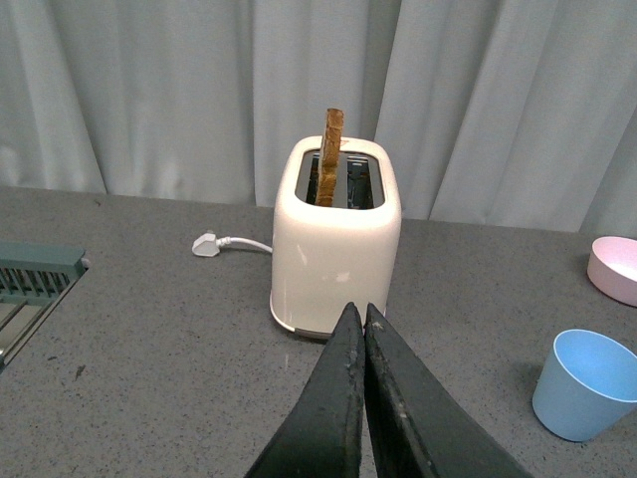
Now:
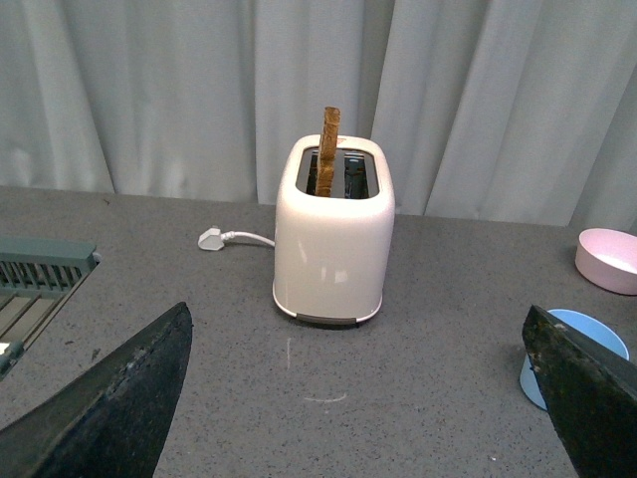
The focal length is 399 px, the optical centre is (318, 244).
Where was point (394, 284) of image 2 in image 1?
[398, 294]
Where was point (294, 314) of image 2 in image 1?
[292, 328]
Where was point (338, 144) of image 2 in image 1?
[341, 147]
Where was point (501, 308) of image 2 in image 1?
[510, 321]
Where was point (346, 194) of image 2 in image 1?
[349, 200]
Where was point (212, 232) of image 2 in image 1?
[207, 237]
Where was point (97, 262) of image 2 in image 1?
[85, 268]
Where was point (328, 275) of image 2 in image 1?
[329, 289]
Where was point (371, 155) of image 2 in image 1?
[376, 159]
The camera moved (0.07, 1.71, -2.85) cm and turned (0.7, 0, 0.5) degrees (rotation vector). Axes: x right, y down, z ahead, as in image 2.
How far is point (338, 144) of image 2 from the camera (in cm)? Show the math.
Same point in image 1: (341, 147)
Lens distortion: small
With the camera's turn undone = (341, 147) rotated by (-0.7, 0, -0.5) degrees = (340, 152)
Parallax in y = 152 − 144 = 8 px, too small to triangulate
Depth by eye ≈ 52.1 cm
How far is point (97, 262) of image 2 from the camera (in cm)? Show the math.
Same point in image 1: (85, 268)
Lens distortion: small
With the camera's turn undone = (85, 268) rotated by (-0.7, 0, -0.5) degrees = (85, 275)
Parallax in y = 275 − 262 = 13 px
Pixels from centre = 275 − 244 = 31 px
Depth = (focal length × move down − pixels from centre × move ahead) / parallax = (399 × 1.71 − 31 × (-2.85)) / 13 = (682.29 − (-88.35)) / 13 = 770.64 / 13 = 59.3 cm
